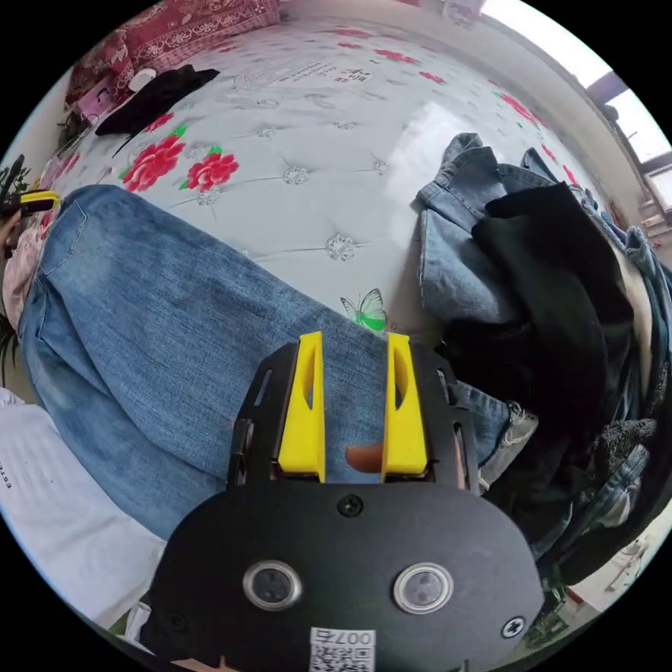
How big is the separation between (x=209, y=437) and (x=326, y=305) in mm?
195

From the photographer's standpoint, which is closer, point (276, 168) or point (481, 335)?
point (481, 335)

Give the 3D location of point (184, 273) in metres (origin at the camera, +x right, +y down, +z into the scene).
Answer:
(-0.172, -0.072, 0.204)

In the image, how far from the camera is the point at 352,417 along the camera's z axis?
0.698 ft

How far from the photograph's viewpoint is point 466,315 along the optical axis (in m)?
0.168

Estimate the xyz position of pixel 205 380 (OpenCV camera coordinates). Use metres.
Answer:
(-0.140, 0.047, 0.201)

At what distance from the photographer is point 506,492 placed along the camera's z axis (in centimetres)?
17.1

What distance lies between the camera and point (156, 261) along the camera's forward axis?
0.200m

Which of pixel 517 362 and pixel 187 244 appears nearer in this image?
pixel 517 362

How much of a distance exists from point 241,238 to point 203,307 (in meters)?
0.091

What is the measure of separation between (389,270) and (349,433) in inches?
7.33

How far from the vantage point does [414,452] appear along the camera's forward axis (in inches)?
2.32

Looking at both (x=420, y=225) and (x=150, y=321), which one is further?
(x=420, y=225)

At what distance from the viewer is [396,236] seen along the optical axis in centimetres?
24.0

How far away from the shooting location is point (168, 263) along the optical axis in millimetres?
202

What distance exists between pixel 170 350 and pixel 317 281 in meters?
0.183

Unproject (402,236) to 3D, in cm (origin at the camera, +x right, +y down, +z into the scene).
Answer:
(8.2, -12.3, 24.1)

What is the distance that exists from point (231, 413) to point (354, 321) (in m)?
0.164

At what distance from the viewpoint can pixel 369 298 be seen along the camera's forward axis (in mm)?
232

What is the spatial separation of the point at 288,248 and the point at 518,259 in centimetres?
23.3

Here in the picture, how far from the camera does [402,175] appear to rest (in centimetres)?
24.8
